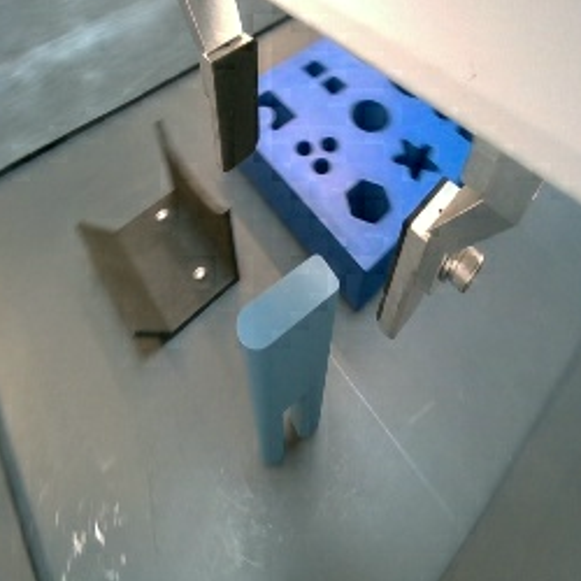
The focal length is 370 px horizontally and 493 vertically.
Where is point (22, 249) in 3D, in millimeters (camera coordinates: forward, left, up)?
(377, 285, 33)

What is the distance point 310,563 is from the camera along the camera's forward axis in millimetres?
257

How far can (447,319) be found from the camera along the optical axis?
1.132 feet

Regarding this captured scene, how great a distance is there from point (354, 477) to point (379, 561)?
46 mm

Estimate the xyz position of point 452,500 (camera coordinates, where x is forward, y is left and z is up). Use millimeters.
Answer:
(276, -123, -120)

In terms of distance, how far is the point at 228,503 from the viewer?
0.274 metres

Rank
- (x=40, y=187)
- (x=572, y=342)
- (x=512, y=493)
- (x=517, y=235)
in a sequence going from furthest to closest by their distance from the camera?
(x=40, y=187)
(x=517, y=235)
(x=572, y=342)
(x=512, y=493)

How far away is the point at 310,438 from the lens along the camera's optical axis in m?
0.296

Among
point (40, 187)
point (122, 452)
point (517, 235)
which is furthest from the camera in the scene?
point (40, 187)

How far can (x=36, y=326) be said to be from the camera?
0.338 m

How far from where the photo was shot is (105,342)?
331 mm

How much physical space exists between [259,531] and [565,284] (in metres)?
0.341

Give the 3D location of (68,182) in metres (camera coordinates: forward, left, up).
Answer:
(0.421, 0.262, 0.096)

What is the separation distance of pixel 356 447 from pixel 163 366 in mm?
175

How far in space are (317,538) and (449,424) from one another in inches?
5.11

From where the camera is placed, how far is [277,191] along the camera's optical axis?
1.227 feet

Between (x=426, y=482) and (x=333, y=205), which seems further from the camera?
(x=333, y=205)

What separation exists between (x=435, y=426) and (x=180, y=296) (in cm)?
24.3

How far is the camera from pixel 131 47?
47.7 centimetres

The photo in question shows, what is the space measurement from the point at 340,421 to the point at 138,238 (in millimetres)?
246

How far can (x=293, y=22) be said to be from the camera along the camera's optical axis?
577 millimetres

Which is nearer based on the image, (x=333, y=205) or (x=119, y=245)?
(x=333, y=205)

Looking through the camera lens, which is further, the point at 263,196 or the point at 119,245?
the point at 263,196
